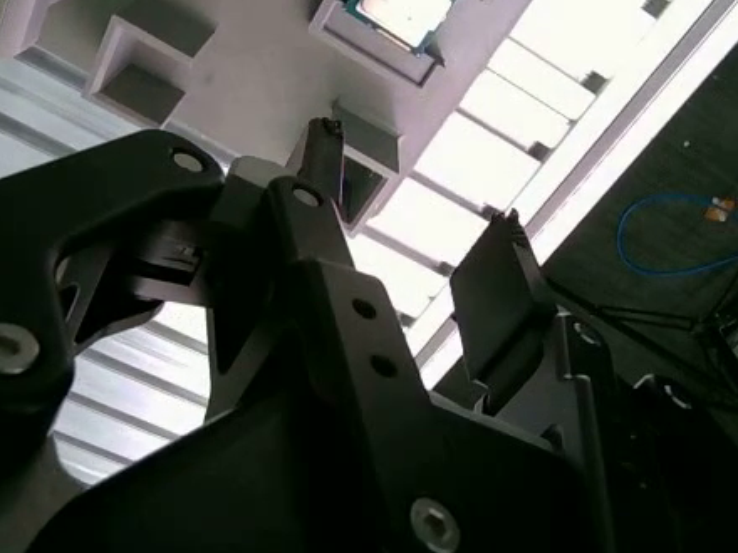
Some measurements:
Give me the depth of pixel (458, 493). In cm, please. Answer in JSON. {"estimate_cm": 7.1}
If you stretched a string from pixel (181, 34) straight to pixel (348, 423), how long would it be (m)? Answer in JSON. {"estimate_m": 0.233}
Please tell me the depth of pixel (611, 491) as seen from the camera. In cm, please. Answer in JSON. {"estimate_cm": 8.1}
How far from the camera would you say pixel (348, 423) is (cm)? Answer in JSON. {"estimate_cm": 7.4}
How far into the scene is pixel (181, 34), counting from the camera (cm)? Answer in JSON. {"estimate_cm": 26.3}
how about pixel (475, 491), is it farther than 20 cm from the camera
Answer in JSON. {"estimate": false}
